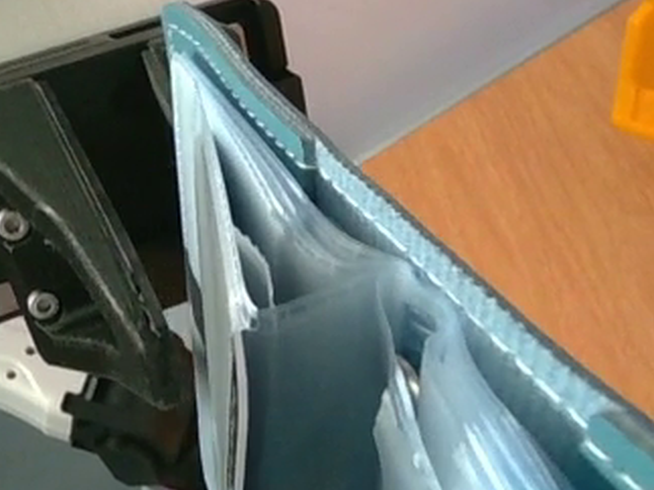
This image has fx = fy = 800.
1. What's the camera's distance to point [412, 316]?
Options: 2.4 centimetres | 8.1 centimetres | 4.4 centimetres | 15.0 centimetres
8.1 centimetres
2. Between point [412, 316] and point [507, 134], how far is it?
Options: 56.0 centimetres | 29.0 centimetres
56.0 centimetres
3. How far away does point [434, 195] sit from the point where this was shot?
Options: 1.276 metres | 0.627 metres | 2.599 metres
0.627 metres
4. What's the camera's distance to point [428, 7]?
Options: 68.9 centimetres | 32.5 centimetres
68.9 centimetres
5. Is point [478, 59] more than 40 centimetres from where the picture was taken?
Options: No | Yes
Yes
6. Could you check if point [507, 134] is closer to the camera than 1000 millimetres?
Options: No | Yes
Yes
